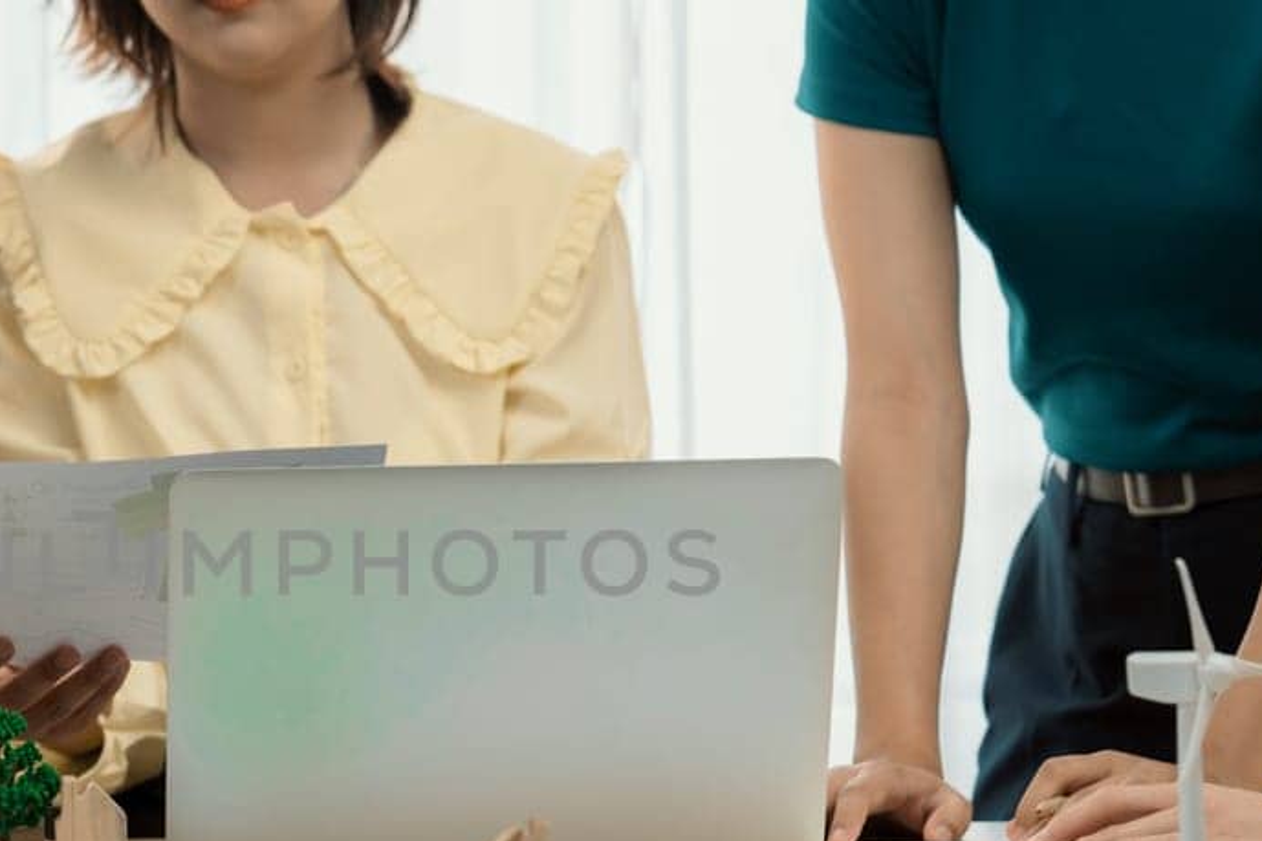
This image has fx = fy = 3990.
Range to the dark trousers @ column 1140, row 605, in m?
around 2.40 meters
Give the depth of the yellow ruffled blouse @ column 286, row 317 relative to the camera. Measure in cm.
around 250 centimeters
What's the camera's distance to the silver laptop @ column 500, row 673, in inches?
around 71 inches
